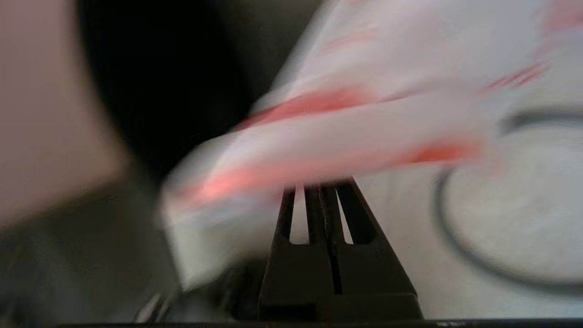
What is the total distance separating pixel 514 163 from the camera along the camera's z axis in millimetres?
358

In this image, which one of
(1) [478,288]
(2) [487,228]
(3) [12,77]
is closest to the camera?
(2) [487,228]

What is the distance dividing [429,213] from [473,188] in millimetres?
74

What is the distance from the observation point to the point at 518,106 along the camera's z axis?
1.085 ft

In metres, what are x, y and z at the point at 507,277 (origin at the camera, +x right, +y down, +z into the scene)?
(0.314, 0.164, 0.419)

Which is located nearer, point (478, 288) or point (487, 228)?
point (487, 228)

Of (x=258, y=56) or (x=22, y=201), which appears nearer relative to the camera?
(x=258, y=56)

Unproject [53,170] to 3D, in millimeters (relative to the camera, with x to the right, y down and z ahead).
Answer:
(-506, 10, 599)

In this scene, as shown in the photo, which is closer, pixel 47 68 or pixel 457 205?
pixel 457 205

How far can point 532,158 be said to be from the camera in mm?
345

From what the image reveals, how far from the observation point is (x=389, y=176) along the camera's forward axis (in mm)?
461

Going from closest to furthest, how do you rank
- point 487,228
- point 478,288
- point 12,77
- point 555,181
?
point 555,181 < point 487,228 < point 478,288 < point 12,77

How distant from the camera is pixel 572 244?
0.360 m

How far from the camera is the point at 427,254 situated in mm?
474

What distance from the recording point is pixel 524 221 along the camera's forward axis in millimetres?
377

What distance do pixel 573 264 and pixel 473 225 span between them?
11.9 centimetres

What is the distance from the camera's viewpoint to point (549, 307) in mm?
403

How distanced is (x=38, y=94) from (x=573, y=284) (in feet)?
3.088

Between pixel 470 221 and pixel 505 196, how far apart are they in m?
0.060

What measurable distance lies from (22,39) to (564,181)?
889 millimetres

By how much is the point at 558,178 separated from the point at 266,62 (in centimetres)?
42.5

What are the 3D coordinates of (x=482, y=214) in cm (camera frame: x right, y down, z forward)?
(26.6, 6.9, 40.3)

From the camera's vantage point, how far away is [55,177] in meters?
0.605
